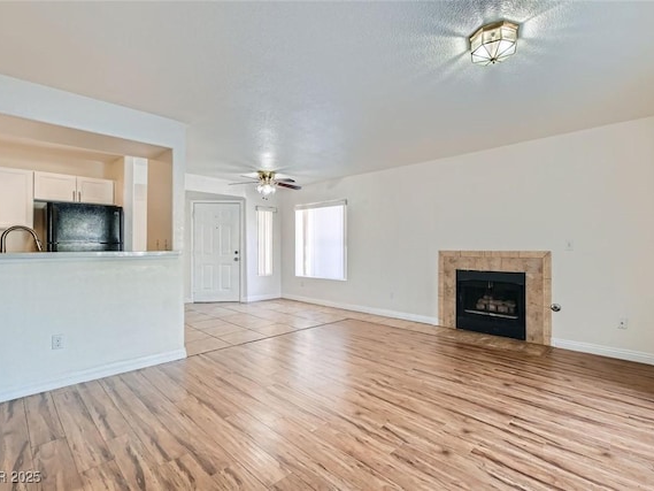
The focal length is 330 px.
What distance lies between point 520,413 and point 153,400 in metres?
2.83

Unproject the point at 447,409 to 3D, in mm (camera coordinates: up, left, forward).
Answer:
(-1239, -914, 2447)

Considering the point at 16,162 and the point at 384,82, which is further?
the point at 16,162

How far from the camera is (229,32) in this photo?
209 cm

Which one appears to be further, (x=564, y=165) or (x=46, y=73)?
(x=564, y=165)

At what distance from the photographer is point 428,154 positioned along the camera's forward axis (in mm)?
4780

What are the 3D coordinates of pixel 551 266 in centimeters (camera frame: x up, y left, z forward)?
(-26, -278, 396)

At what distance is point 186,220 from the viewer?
7221 millimetres

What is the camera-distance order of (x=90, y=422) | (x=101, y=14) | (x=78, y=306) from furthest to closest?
(x=78, y=306)
(x=90, y=422)
(x=101, y=14)

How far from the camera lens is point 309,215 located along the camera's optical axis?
23.8 feet

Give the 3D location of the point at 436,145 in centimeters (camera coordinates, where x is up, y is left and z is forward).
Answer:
(133, -146, 433)

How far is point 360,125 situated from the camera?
144 inches

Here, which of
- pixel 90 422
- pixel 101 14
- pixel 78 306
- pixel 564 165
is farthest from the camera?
pixel 564 165

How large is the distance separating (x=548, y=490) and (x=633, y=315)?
2848 mm

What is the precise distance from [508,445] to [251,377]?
7.13ft

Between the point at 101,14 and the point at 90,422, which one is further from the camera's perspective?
the point at 90,422

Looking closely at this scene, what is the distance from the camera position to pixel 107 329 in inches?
130

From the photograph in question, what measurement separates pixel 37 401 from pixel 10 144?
346cm

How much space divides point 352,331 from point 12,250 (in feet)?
15.2

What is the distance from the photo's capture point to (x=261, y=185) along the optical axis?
222 inches

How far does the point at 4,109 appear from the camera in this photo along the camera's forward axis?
2726 millimetres

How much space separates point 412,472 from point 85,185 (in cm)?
553

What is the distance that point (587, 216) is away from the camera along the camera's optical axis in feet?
12.0
